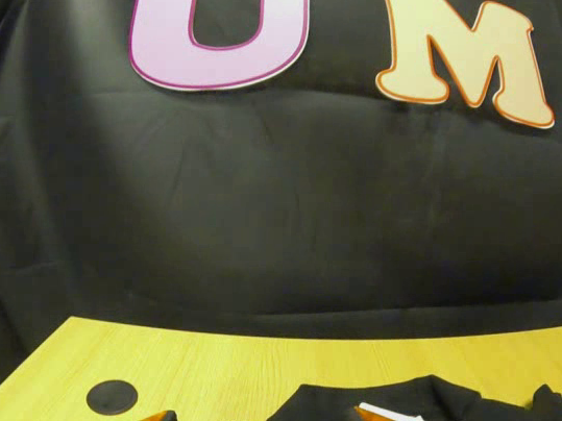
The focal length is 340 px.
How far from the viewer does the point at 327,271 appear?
0.44 m

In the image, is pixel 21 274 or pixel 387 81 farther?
pixel 21 274

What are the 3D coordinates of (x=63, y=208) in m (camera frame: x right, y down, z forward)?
(-0.355, -0.016, 0.459)

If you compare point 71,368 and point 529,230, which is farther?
point 529,230

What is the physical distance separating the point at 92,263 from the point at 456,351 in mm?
547

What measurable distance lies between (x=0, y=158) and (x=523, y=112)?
2.906ft

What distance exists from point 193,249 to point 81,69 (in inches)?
15.15

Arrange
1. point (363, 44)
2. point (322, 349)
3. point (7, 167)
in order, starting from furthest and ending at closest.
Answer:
1. point (7, 167)
2. point (363, 44)
3. point (322, 349)

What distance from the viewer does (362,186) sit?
42.4cm

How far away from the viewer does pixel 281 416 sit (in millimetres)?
217

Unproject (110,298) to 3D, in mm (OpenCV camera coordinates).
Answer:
(-286, 159, 478)

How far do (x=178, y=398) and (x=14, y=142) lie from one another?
0.57 metres

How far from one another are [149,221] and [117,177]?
9.0 cm

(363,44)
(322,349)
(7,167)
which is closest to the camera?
(322,349)

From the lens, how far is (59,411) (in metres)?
0.18

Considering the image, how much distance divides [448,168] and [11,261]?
2.459ft

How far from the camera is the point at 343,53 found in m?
0.40

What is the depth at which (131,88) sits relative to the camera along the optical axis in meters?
0.42

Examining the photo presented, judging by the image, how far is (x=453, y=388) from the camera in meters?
0.23

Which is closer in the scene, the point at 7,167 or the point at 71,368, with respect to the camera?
the point at 71,368

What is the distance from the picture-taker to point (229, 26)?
1.303ft

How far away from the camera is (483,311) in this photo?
452mm

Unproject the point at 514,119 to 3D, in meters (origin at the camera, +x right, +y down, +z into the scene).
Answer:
(0.350, -0.172, 0.391)
